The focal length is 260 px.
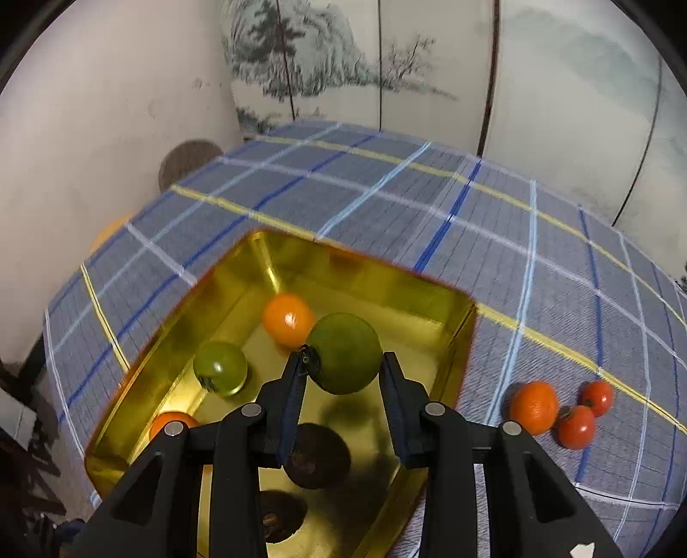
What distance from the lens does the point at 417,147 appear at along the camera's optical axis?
41.5 cm

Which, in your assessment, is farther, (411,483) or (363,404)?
(363,404)

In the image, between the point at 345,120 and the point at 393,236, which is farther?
the point at 345,120

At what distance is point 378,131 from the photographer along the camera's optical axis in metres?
0.475

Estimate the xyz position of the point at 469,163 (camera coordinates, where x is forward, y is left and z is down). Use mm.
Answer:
(376, -217, -217)

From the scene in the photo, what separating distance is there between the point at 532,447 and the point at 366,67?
3.949 feet

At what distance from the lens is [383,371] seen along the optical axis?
0.107 meters

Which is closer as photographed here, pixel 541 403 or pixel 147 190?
pixel 541 403

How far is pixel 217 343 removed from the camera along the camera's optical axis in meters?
0.159

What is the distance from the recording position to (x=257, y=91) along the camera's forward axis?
1.127 meters

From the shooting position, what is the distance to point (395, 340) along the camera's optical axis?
0.621 feet

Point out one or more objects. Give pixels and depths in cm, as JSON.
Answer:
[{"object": "green fruit", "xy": [343, 352], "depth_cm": 10.4}]

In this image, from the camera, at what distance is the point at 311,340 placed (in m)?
0.110

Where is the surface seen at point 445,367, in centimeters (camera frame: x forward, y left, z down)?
(17.0, -7.2, 5.3)

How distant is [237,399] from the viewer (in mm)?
165

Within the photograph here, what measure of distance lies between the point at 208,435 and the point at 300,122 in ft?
2.173

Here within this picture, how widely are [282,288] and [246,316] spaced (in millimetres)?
39

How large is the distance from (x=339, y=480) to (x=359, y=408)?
0.053 meters
